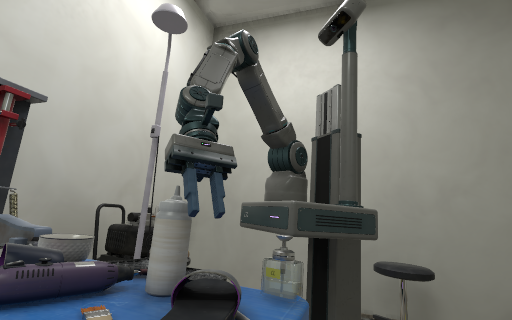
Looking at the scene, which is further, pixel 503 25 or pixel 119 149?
pixel 503 25

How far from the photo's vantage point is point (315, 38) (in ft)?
8.24

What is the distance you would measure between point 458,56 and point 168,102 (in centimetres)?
229.1

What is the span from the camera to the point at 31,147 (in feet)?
4.27

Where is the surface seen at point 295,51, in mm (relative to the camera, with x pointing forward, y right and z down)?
(2555, 371, -1020)

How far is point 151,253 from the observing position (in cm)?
47.3

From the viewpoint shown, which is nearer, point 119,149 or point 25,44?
point 25,44

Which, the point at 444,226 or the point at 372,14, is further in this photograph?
the point at 372,14

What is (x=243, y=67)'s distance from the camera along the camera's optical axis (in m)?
0.80

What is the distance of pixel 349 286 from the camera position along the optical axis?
88.6 centimetres

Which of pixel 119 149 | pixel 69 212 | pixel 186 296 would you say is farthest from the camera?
pixel 119 149

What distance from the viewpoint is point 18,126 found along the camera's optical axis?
3.154ft

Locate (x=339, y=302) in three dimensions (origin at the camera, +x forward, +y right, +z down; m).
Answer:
(0.861, 0.264, 0.451)

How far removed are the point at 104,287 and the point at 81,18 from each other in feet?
5.44

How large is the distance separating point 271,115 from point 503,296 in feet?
6.48

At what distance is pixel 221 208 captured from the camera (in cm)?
40.9

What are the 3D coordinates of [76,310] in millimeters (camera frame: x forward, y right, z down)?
(371, -245, 205)

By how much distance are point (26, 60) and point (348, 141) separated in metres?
1.50

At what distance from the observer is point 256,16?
8.991 ft

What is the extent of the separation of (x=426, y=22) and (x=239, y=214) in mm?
2216

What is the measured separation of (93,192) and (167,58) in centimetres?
91.8

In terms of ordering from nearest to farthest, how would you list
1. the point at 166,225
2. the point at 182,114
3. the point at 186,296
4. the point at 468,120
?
the point at 186,296 → the point at 166,225 → the point at 182,114 → the point at 468,120

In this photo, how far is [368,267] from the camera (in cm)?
197.5
